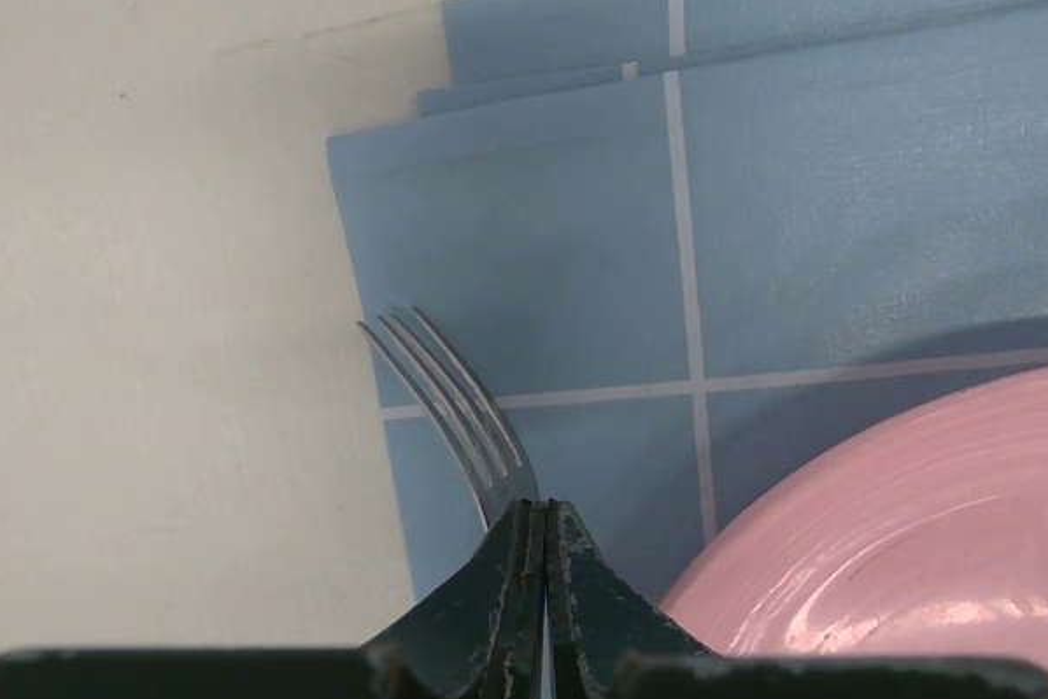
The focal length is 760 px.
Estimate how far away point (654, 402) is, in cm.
16.3
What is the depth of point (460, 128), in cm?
15.7
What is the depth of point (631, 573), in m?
0.173
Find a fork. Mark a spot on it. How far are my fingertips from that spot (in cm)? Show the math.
Where the fingertips would meet: pixel (546, 518), depth ≈ 14.9 cm
Fork: pixel (416, 351), depth ≈ 17.1 cm
Ahead = object depth − fingertip depth = 17.1 − 14.9 = 2.2 cm
Right of the fingertips ≈ -2.9 cm
Down from the fingertips ≈ -3.5 cm
Distance = √(ahead² + right² + down²) = √(2.2² + (-2.9)² + (-3.5)²) = 5.0 cm
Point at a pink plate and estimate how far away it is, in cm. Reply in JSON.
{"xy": [1041, 522], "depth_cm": 14.8}
